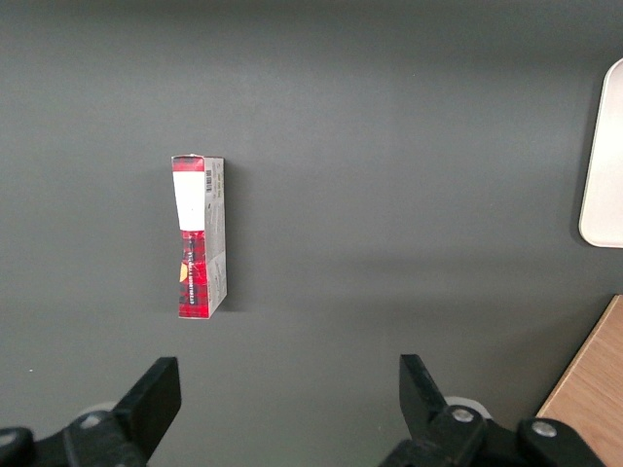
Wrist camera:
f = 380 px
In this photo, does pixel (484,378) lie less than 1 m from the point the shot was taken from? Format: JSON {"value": true}
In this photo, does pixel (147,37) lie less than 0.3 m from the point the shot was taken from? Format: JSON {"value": false}
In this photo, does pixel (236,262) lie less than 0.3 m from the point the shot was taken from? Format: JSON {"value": false}
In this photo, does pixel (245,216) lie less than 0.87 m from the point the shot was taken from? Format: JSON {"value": true}
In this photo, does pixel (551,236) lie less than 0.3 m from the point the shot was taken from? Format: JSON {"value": false}
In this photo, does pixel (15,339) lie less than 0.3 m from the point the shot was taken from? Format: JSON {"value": false}
